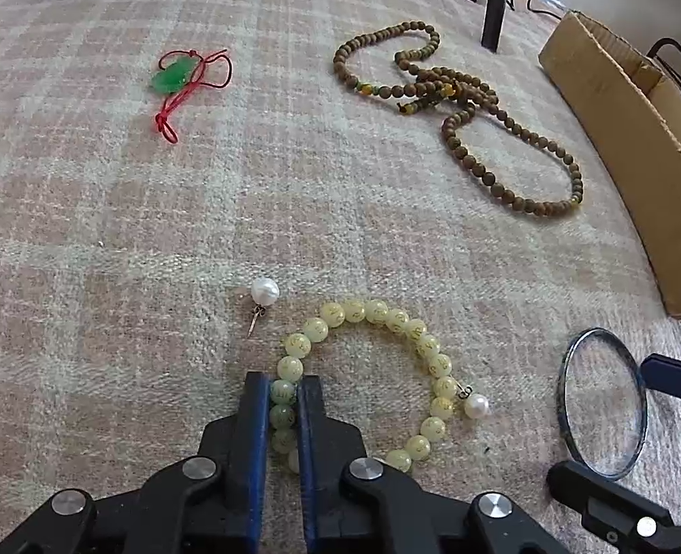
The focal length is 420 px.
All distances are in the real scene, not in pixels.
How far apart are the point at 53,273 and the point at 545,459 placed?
0.186 m

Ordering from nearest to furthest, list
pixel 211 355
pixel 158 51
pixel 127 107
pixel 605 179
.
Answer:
pixel 211 355 < pixel 127 107 < pixel 158 51 < pixel 605 179

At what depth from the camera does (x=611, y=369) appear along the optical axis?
0.537ft

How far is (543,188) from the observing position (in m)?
0.209

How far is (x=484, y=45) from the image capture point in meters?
0.297

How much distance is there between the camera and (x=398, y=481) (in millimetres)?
74

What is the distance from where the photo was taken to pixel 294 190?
158 millimetres

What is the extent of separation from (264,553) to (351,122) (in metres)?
0.176

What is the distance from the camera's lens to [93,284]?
0.117 meters

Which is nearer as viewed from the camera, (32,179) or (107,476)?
(107,476)

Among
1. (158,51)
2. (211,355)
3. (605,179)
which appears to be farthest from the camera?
(605,179)

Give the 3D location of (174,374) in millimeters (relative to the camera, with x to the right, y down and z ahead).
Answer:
(-48, 29, 113)

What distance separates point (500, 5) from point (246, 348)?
1.142 feet

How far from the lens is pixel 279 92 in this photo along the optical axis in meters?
0.186

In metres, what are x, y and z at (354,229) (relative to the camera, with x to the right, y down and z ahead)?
(0.005, -0.018, 0.156)

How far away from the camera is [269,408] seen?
0.353ft

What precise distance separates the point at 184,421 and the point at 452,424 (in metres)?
0.085

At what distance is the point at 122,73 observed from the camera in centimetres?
16.7

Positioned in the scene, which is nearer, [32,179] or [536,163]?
[32,179]

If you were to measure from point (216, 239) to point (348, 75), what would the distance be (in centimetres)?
12.2

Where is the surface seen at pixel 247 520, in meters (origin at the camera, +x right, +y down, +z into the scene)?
(-0.015, 0.043, 0.064)

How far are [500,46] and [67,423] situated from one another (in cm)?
39.4
